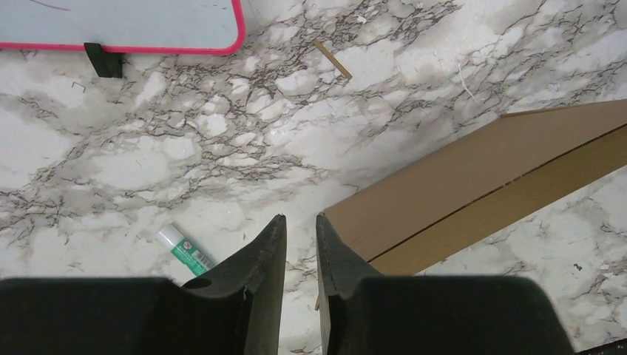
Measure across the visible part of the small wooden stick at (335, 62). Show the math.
True size ≈ 5.0 cm
Edges: (313, 40), (351, 78)
Size in pixels = √((351 - 313)² + (78 - 40)²) = 54 px
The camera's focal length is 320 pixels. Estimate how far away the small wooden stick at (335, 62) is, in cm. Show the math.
Depth = focal length · true size / size in pixels = 320 · 5.0 / 54 = 29.6 cm
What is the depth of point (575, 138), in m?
0.173
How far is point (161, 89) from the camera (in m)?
0.314
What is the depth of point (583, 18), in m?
0.291
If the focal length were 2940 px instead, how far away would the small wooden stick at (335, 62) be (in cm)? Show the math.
Depth = focal length · true size / size in pixels = 2940 · 5.0 / 54 = 272.2 cm
